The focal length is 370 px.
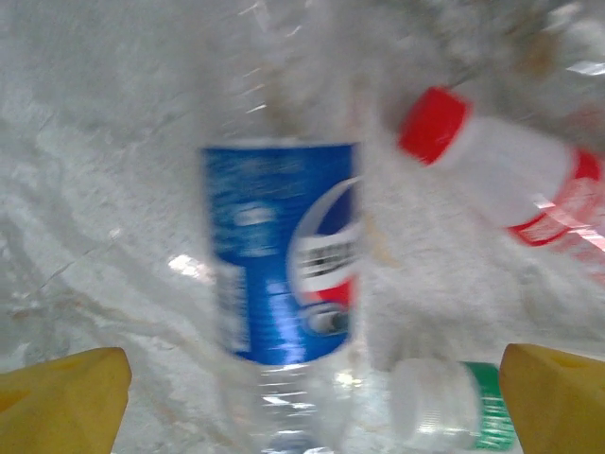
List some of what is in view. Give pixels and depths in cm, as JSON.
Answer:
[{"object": "green-label bottle", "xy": [454, 416], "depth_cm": 16.4}, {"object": "red-capped bottle", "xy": [510, 180], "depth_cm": 14.5}]

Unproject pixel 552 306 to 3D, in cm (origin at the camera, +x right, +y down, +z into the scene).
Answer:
(13.7, 4.4, 20.6)

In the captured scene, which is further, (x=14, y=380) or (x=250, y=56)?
(x=250, y=56)

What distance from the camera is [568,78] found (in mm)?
173

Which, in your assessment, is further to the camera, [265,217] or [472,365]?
[472,365]

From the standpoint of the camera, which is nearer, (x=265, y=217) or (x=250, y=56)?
(x=265, y=217)

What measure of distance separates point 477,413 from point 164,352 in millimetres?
154

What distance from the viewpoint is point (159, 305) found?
0.184m

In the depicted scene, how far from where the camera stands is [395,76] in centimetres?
16.6

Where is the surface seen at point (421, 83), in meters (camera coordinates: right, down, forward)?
(0.052, -0.066, 0.168)

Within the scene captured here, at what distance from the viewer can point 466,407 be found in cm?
16.5

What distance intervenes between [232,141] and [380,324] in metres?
0.121

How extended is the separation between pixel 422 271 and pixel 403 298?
1.7 centimetres

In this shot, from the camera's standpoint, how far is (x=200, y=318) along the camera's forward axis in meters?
0.188

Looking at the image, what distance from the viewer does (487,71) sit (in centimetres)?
16.9

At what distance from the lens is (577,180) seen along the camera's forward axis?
0.141 meters

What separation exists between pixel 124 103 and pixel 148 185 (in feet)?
0.120

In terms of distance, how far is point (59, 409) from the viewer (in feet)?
0.229
